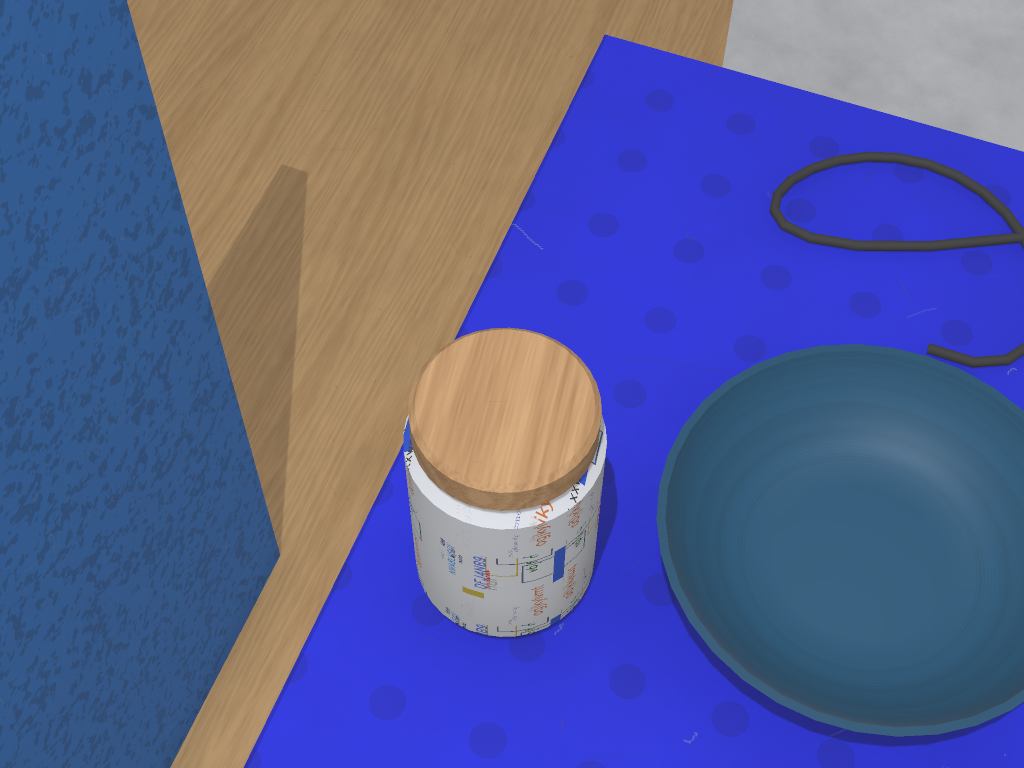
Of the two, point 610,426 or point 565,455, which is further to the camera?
point 610,426

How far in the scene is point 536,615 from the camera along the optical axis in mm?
515

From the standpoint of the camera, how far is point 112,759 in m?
1.131

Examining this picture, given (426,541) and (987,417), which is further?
(987,417)

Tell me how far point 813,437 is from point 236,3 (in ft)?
4.287

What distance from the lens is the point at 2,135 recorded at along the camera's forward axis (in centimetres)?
73.9

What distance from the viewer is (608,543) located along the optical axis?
21.69 inches

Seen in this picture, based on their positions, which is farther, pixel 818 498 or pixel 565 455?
pixel 818 498

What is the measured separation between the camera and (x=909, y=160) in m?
0.641

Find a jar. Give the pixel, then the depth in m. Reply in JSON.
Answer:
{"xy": [504, 479], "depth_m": 0.444}

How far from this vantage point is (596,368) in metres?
0.590

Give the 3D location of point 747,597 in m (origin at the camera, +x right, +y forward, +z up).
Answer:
(0.081, 0.534, -0.073)

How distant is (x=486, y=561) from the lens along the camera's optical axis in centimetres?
47.8

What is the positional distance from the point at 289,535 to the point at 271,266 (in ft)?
0.976

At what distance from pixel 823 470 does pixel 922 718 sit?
0.337ft

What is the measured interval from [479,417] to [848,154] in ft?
0.855

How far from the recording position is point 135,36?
0.831 metres

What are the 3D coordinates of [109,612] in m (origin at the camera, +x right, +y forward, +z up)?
(-0.269, 1.041, -0.153)
